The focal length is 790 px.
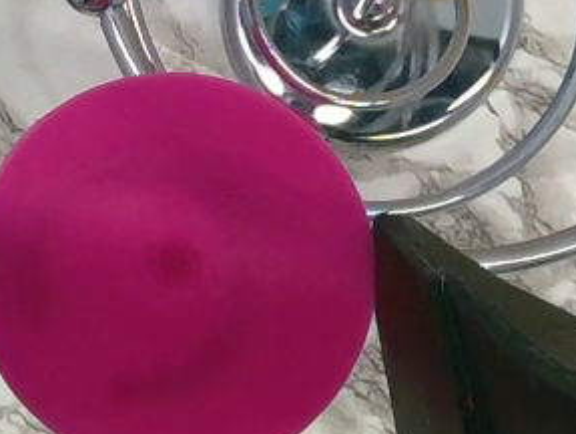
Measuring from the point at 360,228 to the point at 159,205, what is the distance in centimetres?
3.6

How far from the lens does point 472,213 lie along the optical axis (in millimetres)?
410

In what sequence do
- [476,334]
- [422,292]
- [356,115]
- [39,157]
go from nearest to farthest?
[476,334] < [422,292] < [39,157] < [356,115]

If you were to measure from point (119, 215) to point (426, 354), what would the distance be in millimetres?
58

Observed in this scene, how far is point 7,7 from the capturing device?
0.396m

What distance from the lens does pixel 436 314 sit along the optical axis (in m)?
0.111

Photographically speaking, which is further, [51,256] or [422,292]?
[51,256]

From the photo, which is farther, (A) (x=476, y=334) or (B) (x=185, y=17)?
(B) (x=185, y=17)

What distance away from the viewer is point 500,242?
41.2 cm

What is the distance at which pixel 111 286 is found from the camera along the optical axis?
140 millimetres

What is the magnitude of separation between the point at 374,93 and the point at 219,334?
0.261 m

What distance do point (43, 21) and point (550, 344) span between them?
0.364 meters

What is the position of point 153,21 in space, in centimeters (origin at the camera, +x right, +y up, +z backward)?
(-7.0, 10.1, -39.6)

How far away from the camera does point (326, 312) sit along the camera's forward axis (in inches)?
5.68

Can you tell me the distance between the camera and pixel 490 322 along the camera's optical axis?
96 millimetres

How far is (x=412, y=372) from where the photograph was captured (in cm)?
12.5

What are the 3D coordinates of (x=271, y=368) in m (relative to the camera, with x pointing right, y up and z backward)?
(-0.003, -0.027, -0.144)
